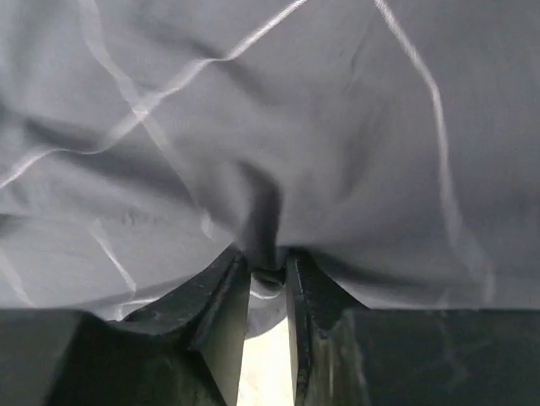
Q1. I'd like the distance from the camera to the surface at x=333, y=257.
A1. 14.3 centimetres.

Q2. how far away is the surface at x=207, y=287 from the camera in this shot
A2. 9.5 centimetres.

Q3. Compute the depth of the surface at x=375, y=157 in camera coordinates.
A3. 13.2 centimetres.

